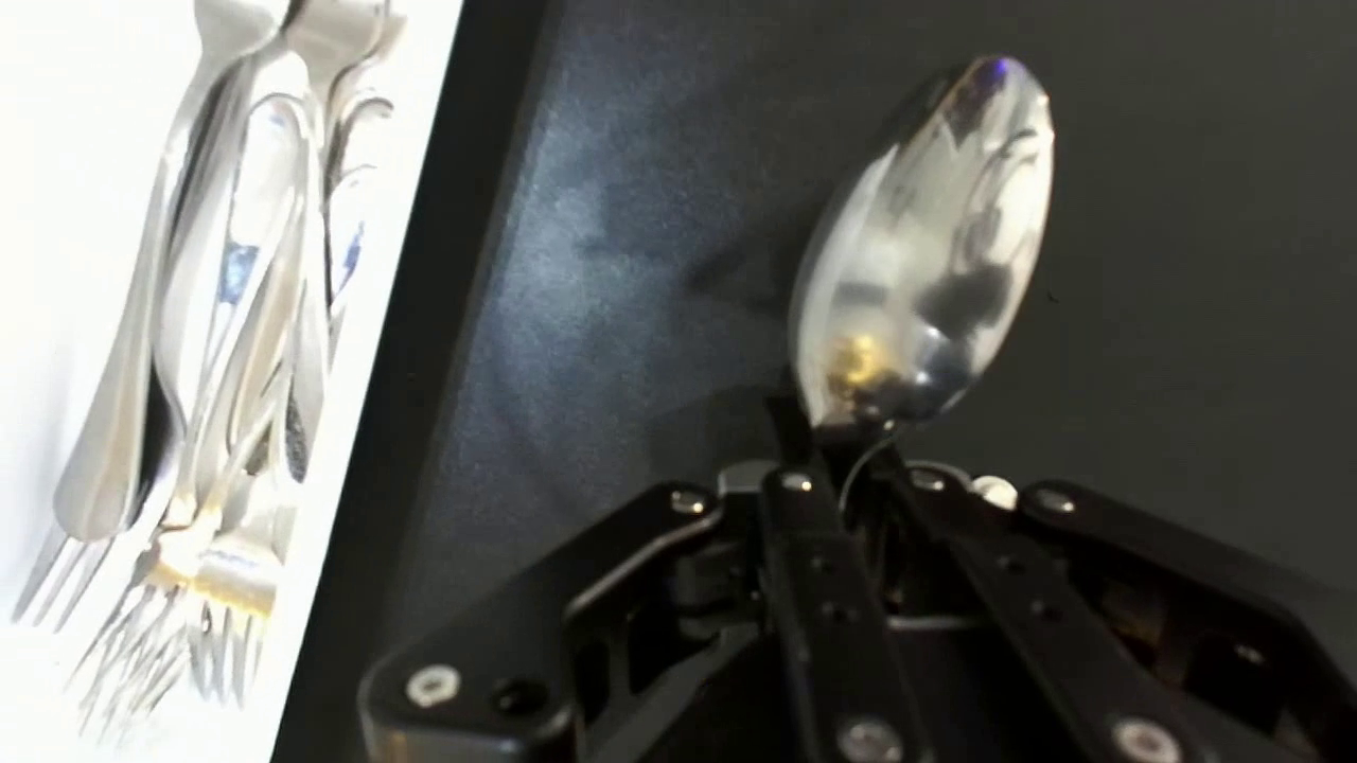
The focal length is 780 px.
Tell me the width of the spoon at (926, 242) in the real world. A grasp on the spoon at (926, 242) requires a jaw opening of about 0.042 meters.
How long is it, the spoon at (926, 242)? At its longest, the spoon at (926, 242) measures roughly 0.078 meters.
